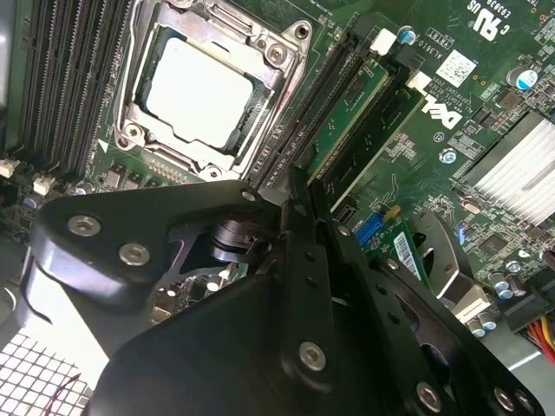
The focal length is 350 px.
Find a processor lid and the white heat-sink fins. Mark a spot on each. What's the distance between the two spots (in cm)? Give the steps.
Processor lid: at (200, 91), depth: about 16.0 cm
White heat-sink fins: at (520, 170), depth: about 15.9 cm
Offset across the image: about 15.4 cm
Depth offset = 16.0 - 15.9 = 0.1 cm
Distance = sqrt(offset across the image^2 + depth offset^2) = sqrt(15.4^2 + 0.1^2) = 15.4 cm
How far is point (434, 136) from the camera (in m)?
0.17
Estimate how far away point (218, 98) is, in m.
0.16
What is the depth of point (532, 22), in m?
0.14
